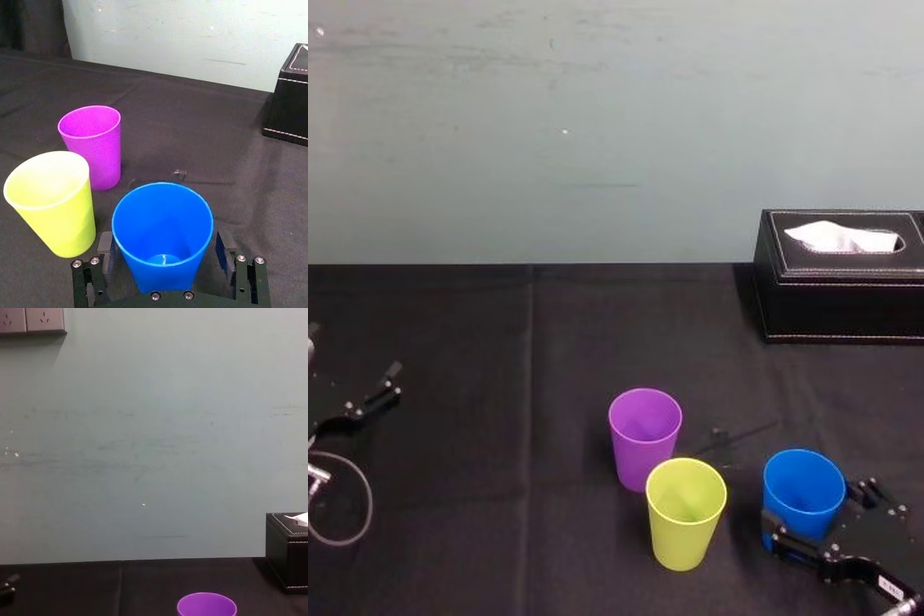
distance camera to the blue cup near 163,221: 20.1 cm
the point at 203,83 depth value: 50.9 cm
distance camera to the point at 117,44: 89.5 cm
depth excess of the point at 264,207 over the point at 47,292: 6.2 cm
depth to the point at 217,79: 77.9 cm
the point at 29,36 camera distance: 85.2 cm
